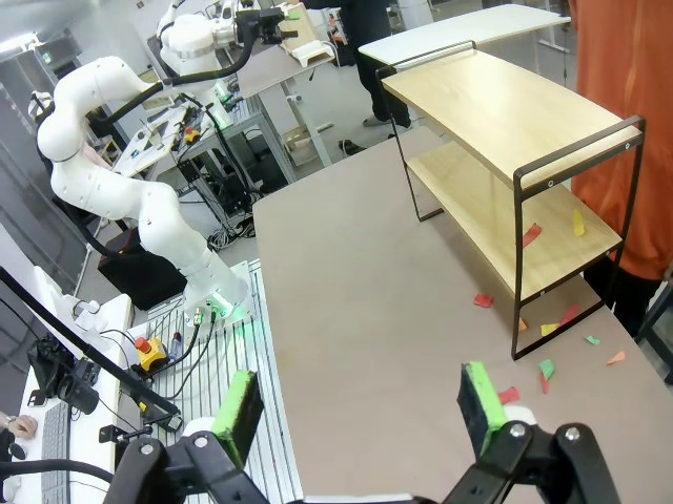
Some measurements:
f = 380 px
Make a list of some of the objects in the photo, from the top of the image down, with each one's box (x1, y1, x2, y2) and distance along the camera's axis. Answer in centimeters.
- white table: [360, 4, 570, 65], 171.9 cm
- wooden two-tier shelf: [379, 41, 645, 359], 38.7 cm
- yellow paper scrap: [573, 209, 586, 236], 47.9 cm
- red paper scrap: [523, 223, 542, 248], 50.8 cm
- red paper scrap: [473, 294, 493, 308], 64.8 cm
- white table: [15, 294, 132, 504], 76.9 cm
- red paper scrap: [560, 303, 579, 326], 56.2 cm
- green paper scrap: [539, 359, 555, 380], 51.8 cm
- red paper scrap: [498, 386, 519, 405], 51.6 cm
- gray keyboard: [41, 401, 70, 504], 84.6 cm

